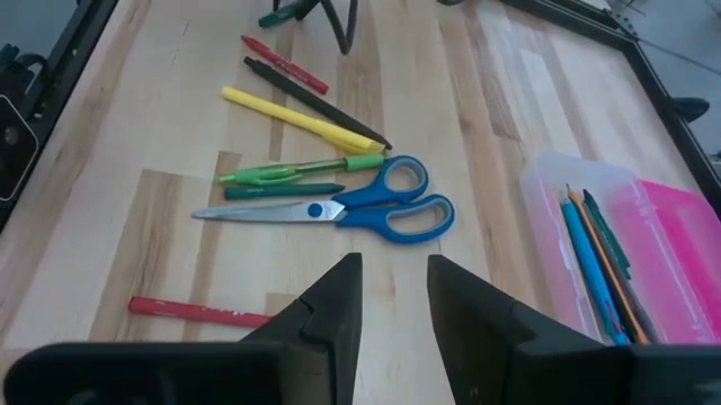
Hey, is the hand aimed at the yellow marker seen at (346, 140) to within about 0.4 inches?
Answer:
no
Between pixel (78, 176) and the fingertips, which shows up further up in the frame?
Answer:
pixel (78, 176)
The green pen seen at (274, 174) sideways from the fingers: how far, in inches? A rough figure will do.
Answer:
left by 3 inches
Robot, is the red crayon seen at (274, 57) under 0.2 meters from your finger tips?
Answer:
no
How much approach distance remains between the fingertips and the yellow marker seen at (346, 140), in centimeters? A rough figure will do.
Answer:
20 centimeters
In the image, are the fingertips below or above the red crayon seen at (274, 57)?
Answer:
below
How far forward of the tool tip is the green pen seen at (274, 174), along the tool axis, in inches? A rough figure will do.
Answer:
6 inches
